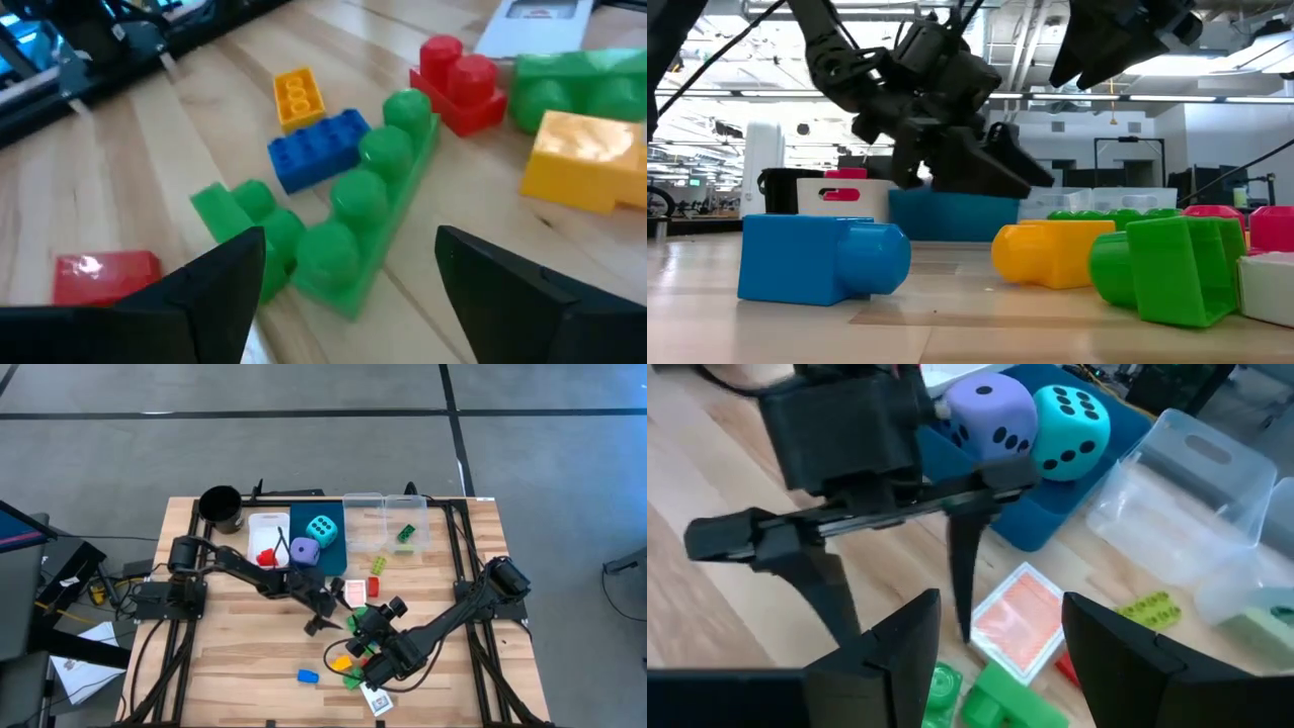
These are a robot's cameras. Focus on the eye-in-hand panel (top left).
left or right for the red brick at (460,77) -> right
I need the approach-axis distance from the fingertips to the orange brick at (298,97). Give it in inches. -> about 5.8 inches
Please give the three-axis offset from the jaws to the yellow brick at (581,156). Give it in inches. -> 4.0 inches right, 0.7 inches up, 1.6 inches forward
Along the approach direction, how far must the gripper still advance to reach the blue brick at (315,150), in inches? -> about 3.7 inches
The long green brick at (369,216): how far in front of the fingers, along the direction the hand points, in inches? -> about 1.6 inches
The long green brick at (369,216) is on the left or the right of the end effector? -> right
